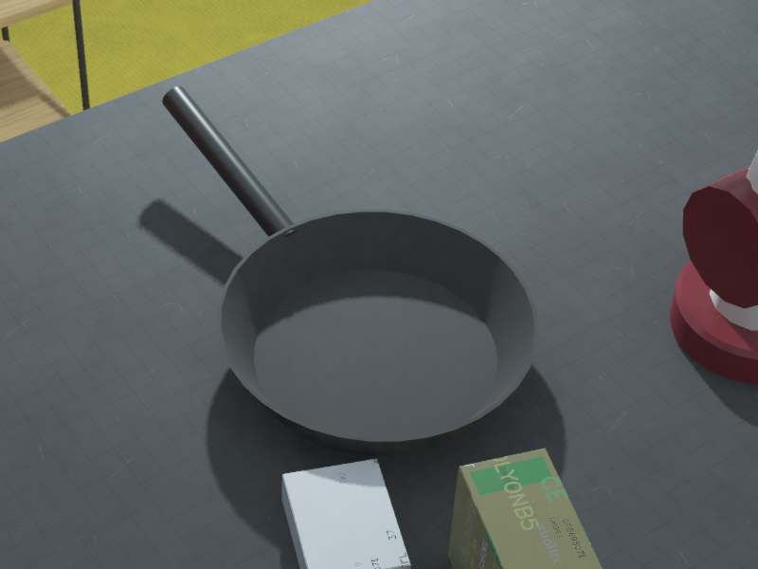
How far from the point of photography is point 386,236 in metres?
1.378

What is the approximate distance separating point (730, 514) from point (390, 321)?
29.8cm

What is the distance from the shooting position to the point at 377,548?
1.159m

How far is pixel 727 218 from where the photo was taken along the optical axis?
124.6cm

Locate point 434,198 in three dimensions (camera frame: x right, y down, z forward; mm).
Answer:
(47, -72, 1454)

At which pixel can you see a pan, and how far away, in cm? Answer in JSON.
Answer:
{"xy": [366, 317], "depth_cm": 134.7}

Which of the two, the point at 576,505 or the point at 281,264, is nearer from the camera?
the point at 576,505

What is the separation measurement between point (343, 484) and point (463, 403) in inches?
5.36

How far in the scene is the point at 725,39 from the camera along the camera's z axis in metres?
1.630

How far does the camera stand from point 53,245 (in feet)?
4.575

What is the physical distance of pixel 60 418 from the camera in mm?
1266

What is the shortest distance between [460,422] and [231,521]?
0.187 meters

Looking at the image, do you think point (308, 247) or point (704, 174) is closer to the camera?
point (308, 247)

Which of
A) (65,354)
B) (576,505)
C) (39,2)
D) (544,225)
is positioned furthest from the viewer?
(39,2)

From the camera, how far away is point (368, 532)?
3.832ft

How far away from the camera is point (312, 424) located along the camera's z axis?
1.267 metres

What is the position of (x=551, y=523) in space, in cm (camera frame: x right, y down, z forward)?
(10.9, 15.1, 109.4)

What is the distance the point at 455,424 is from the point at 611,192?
0.993ft
